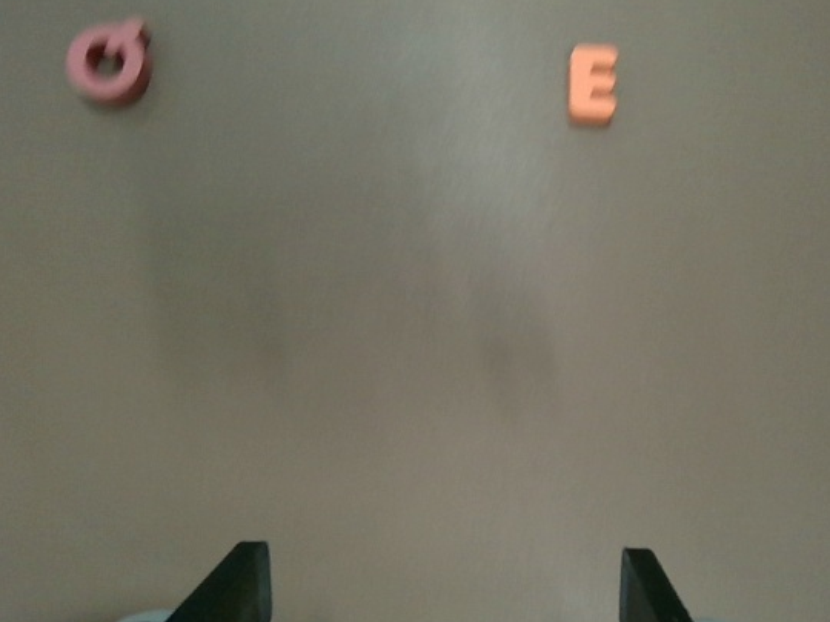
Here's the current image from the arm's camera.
- the pink letter at (x=122, y=40) sideways correction: Left 149 millimeters.
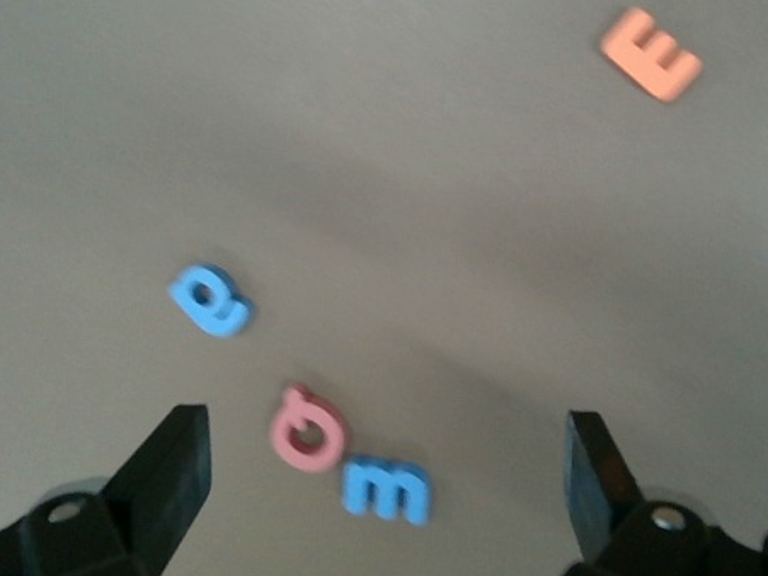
- the pink letter at (x=300, y=409) sideways correction: Left 47 millimeters.
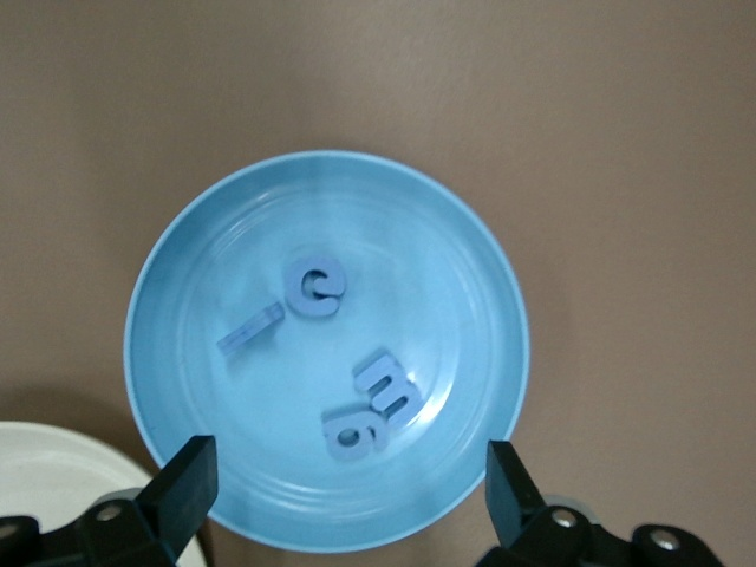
- the blue plate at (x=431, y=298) sideways correction: Right 37 millimeters.
